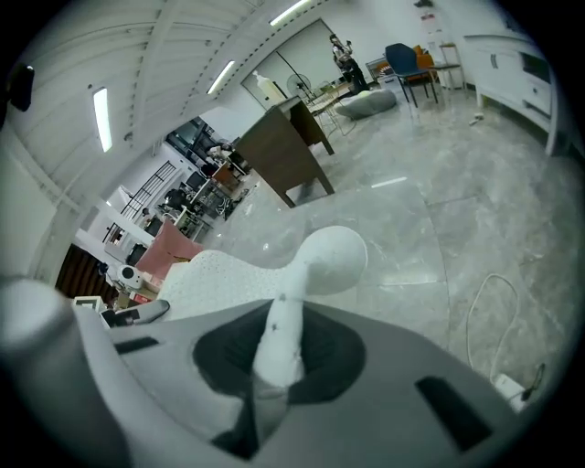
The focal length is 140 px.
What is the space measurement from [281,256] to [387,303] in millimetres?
749

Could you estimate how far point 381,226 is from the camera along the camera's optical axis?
0.669 meters

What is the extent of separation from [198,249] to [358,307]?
1672 millimetres

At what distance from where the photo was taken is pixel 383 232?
0.644 metres

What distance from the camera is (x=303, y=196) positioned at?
1321 millimetres

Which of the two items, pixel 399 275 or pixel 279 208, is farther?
pixel 279 208

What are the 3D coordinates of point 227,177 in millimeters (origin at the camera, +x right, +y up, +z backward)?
(-1682, 1612, -3677)

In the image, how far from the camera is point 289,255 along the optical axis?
3.296ft

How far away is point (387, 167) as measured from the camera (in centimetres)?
83.4

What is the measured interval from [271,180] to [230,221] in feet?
5.127

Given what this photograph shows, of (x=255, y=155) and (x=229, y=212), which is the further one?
(x=229, y=212)

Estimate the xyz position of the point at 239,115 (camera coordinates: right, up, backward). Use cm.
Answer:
(-173.8, 453.9, -421.9)

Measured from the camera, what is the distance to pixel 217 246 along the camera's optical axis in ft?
7.148

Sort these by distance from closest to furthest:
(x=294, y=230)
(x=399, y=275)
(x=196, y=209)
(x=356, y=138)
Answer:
(x=399, y=275) < (x=294, y=230) < (x=356, y=138) < (x=196, y=209)

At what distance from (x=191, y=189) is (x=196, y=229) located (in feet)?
4.690

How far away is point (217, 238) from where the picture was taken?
243.4 cm

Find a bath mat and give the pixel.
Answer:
[219,281]

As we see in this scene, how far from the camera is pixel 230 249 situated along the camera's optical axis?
173.6cm
